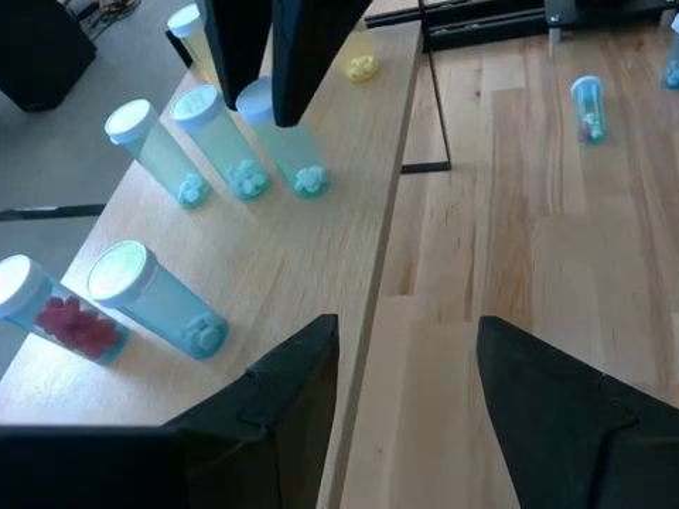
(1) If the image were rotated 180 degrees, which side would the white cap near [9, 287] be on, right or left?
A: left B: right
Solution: B
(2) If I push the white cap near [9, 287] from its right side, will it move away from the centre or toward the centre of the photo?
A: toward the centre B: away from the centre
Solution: B
